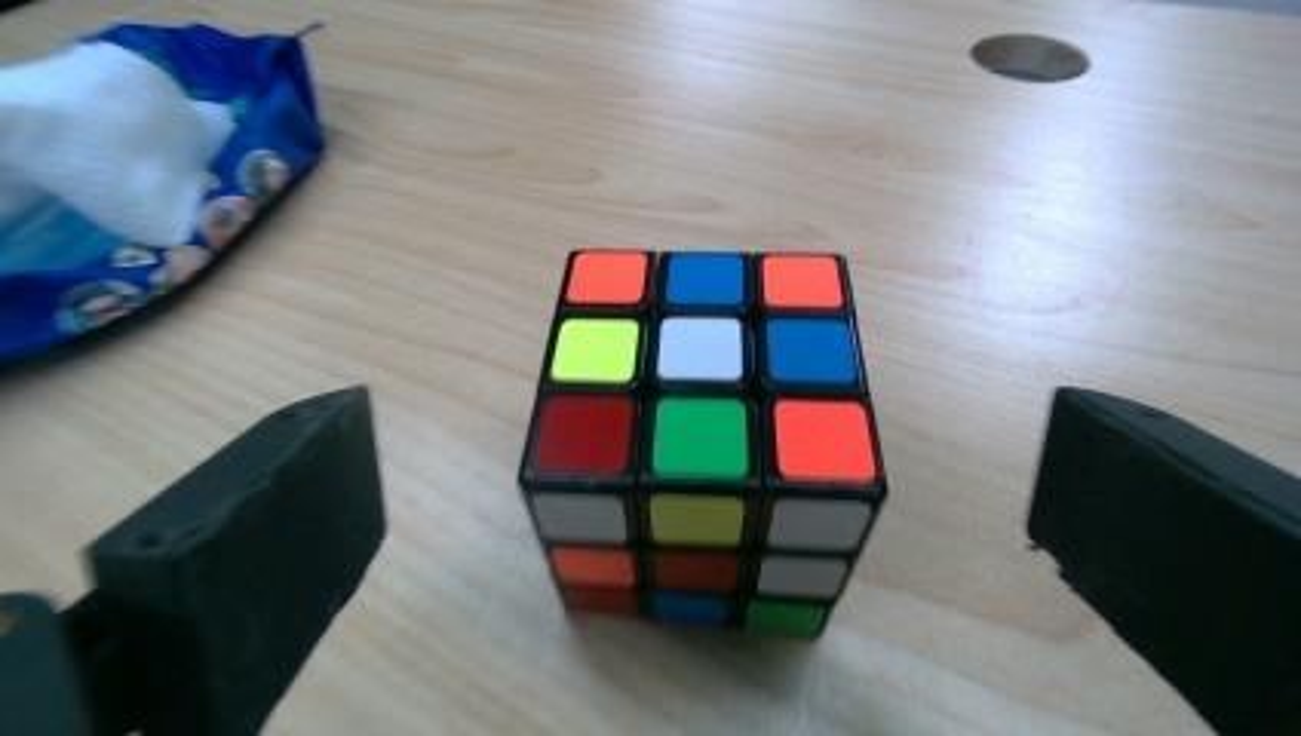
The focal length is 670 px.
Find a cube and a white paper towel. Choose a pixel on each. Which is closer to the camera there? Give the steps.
Cube: at (701, 467), depth ≈ 10.1 cm
White paper towel: at (111, 142), depth ≈ 19.5 cm
Comparison: 10.1 < 19.5
Closer to the camera: cube
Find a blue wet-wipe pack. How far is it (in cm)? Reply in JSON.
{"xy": [84, 271], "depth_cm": 19.3}
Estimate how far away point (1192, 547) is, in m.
0.067
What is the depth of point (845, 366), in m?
0.112
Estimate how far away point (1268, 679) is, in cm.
6.1
